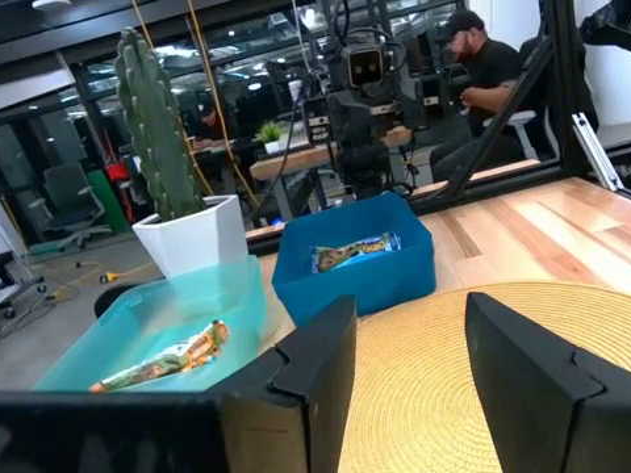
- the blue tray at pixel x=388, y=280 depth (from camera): 18.4 inches.
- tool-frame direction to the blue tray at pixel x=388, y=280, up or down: Down.
